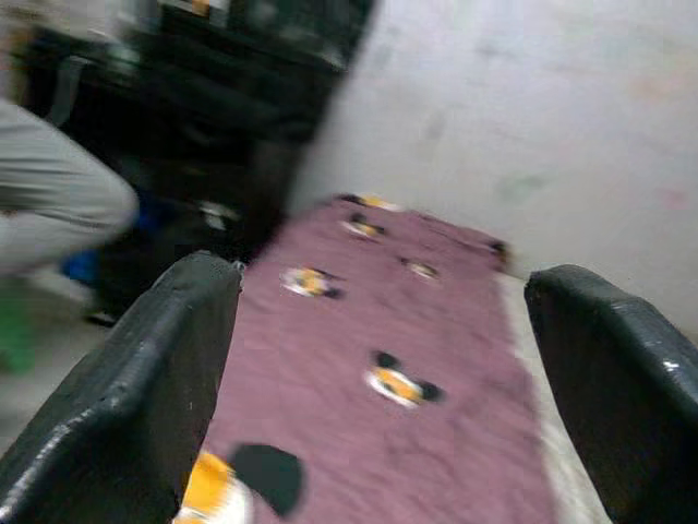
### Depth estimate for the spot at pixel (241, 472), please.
It's about 49.0 cm away.

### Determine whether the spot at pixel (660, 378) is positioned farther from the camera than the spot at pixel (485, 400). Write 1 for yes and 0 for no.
0

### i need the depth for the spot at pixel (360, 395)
66.8 cm from the camera.

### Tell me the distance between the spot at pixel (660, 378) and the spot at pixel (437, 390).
They're about 70.9 cm apart.

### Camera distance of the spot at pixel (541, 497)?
It's roughly 56.7 cm from the lens.

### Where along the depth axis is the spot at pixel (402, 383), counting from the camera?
Approximately 72.6 cm.

